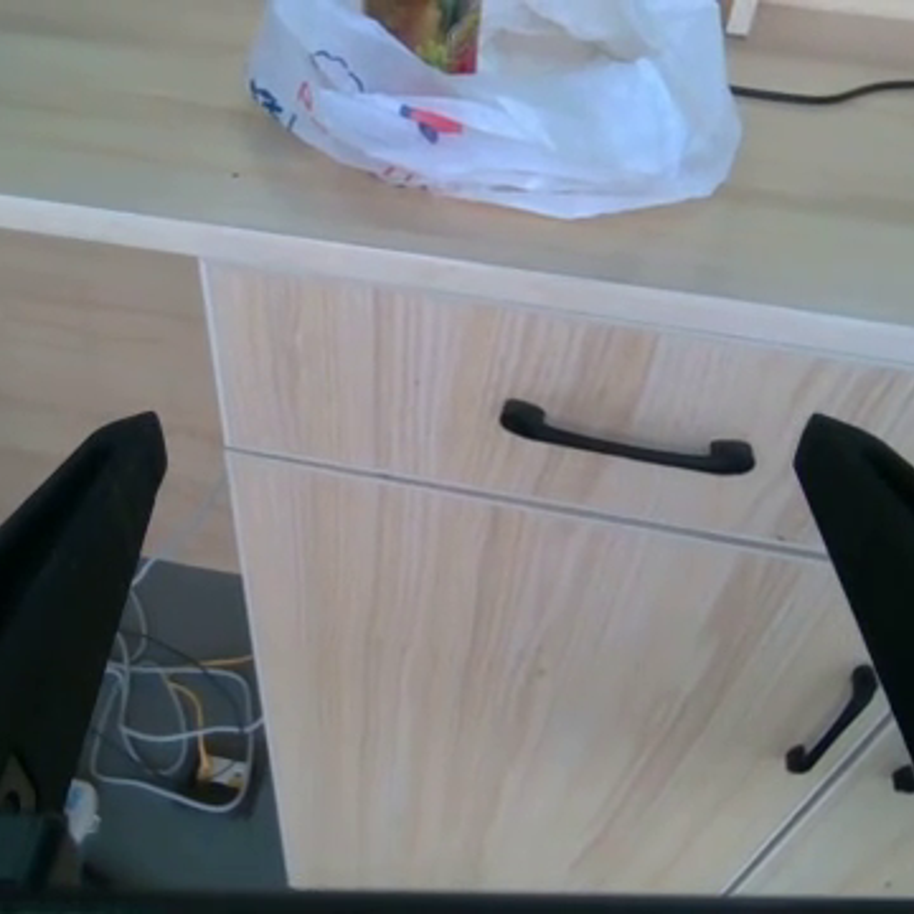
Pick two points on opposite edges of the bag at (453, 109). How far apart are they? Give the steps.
Actual size ≈ 24.5 cm
Endpoints: (265, 109), (735, 109)
Size in pixels = 735 - 265 = 470 px
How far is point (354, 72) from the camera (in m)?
0.40
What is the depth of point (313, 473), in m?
0.50
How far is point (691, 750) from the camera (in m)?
0.63
